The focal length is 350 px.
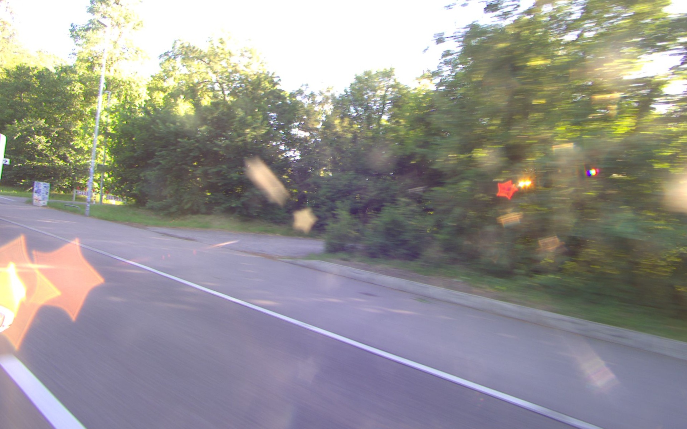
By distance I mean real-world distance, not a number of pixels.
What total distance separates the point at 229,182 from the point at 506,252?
16.3m

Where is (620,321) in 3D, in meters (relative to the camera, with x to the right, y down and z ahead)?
(5.77, 1.96, 7.39)

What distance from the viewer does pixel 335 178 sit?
19.6m

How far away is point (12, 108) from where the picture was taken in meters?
42.1

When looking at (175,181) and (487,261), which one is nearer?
(487,261)

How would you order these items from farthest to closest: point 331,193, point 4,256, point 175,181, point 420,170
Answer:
point 175,181, point 420,170, point 331,193, point 4,256

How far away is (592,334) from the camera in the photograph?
710cm

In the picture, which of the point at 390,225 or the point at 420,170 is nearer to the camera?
the point at 390,225

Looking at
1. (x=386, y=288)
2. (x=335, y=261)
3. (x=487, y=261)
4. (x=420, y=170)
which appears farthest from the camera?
(x=420, y=170)

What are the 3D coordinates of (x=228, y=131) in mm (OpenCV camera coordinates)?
(-7434, -5732, 22581)

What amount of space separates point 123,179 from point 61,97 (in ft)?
59.4

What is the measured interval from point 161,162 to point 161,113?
6522 mm

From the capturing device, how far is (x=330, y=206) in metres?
19.7

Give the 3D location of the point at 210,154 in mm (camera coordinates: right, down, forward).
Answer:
(-8274, -4140, 21729)

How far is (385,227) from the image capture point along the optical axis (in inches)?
485

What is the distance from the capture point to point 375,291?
28.9 feet

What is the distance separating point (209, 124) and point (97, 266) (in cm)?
1695

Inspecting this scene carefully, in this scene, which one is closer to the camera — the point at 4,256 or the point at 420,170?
the point at 4,256

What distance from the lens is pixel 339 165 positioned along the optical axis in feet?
86.6

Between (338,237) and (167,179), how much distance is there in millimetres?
16155

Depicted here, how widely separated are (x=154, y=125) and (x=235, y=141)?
7.95 metres

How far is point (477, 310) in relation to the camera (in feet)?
27.3

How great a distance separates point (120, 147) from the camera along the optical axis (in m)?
24.5
